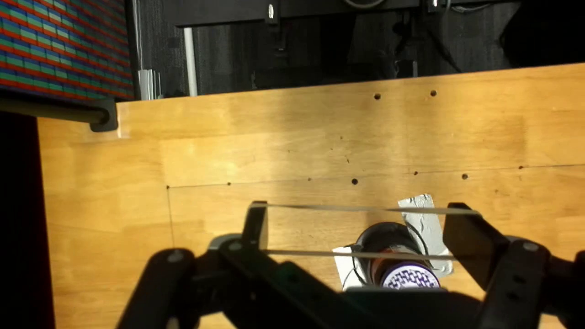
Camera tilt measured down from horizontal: 82 degrees
